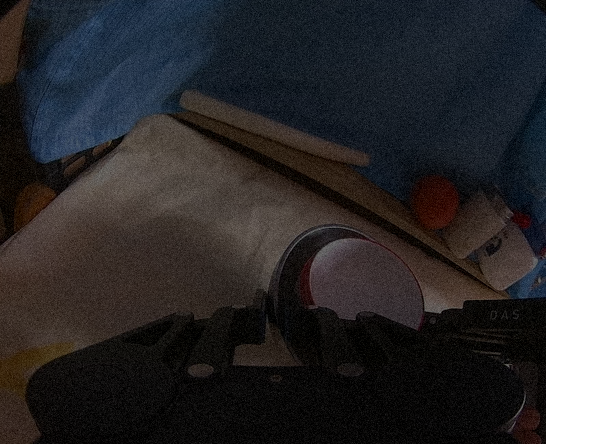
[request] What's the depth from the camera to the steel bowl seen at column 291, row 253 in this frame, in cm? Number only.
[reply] 16.0
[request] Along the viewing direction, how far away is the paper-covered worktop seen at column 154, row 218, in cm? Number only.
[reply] 22.1
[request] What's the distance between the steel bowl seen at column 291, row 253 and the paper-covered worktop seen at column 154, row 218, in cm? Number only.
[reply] 14.0
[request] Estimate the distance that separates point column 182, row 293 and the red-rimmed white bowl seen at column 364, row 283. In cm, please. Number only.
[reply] 13.9
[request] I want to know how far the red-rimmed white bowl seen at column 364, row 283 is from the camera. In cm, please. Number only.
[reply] 16.9
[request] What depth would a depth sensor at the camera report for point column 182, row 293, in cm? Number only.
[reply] 19.1
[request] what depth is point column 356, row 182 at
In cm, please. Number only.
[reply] 29.1
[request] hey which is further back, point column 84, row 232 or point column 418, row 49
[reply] point column 418, row 49
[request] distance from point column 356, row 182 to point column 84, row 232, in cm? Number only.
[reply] 28.9
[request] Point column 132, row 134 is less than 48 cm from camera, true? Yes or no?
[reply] yes
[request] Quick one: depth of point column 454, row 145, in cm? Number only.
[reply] 24.8
